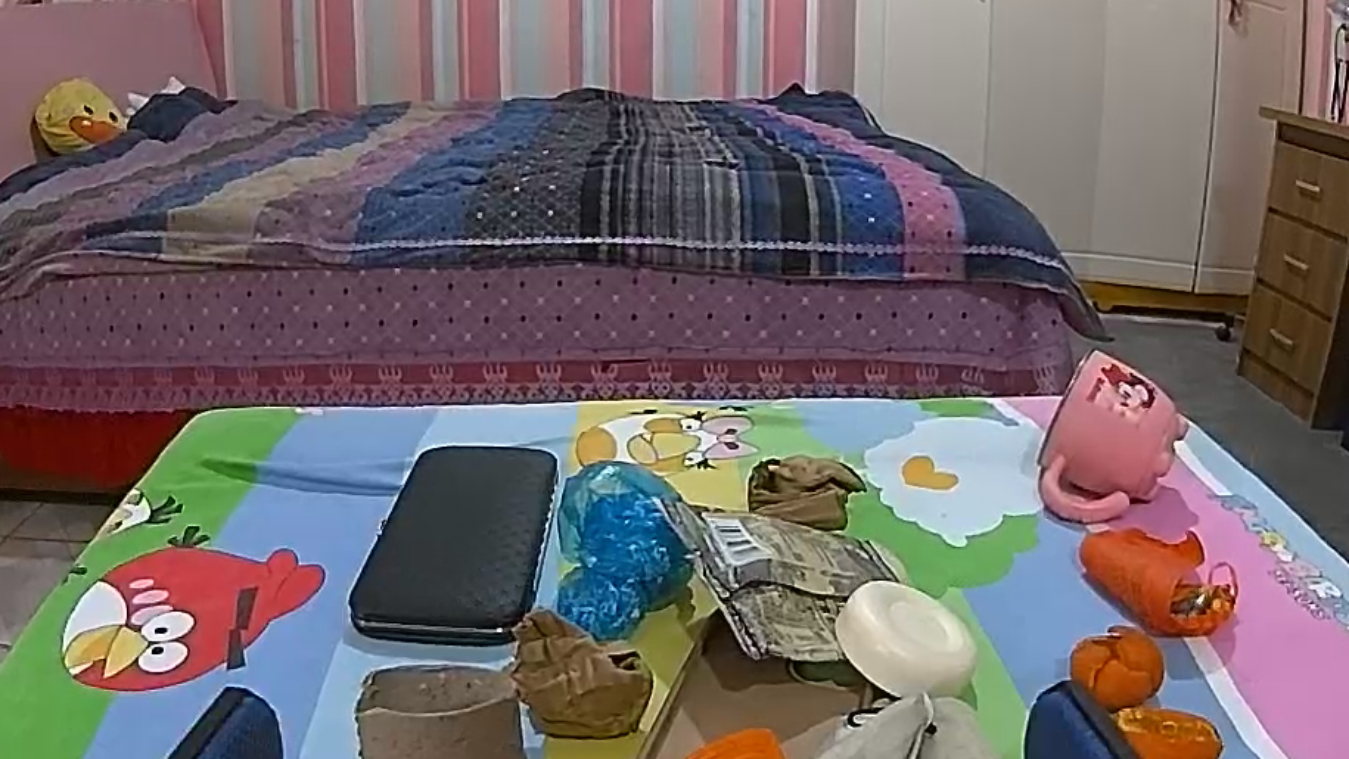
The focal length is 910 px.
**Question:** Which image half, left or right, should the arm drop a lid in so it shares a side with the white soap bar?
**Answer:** right

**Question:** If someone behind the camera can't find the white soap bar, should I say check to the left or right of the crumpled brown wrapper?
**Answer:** right

